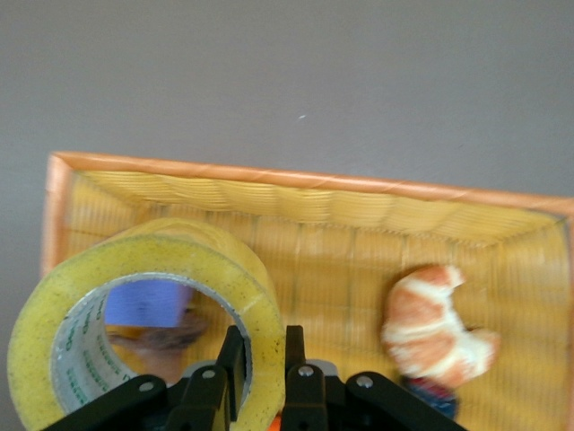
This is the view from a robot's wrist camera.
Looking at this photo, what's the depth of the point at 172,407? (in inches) It's roughly 4.2 in from the lens.
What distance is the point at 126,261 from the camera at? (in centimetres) About 13.5 cm from the camera.
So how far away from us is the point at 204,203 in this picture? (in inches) Approximately 11.7 in.
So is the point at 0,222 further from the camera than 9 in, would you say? Yes.
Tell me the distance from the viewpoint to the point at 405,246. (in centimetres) Maybe 30.5 cm.
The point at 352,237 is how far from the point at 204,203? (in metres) 0.132 m
